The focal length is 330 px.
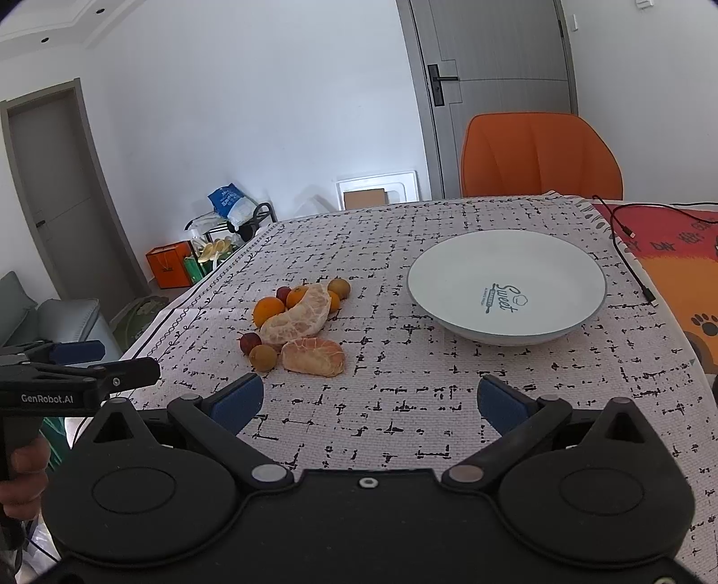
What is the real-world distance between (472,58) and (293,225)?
1427mm

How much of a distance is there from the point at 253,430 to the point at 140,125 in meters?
2.615

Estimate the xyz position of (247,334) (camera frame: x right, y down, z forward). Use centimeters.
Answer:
(-13.1, 4.0, 34.6)

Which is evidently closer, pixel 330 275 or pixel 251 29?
pixel 330 275

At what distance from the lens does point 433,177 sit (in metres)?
1.757

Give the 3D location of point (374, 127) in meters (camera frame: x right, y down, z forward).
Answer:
(0.032, -0.925, 1.668)

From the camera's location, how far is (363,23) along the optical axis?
1330 mm

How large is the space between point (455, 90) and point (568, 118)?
93.1 centimetres

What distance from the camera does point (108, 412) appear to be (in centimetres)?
6.6

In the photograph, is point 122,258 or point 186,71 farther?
point 122,258

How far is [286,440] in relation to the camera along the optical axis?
241 millimetres

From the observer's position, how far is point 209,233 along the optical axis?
79.09 inches

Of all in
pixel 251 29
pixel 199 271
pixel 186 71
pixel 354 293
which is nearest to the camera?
pixel 354 293

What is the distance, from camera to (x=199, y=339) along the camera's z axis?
380 millimetres

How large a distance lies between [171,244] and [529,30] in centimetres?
285.4

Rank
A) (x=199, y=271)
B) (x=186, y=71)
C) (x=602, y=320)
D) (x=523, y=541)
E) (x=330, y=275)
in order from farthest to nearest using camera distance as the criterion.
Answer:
(x=199, y=271)
(x=186, y=71)
(x=330, y=275)
(x=602, y=320)
(x=523, y=541)

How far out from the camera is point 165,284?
7.929 feet

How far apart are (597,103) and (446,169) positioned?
0.915 metres

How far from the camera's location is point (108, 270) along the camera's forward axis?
2.120m

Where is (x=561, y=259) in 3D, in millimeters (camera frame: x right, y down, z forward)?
(218, -42, 334)

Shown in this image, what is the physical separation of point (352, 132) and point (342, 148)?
0.364 ft

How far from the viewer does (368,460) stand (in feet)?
0.706

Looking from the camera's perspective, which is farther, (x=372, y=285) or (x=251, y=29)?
(x=251, y=29)
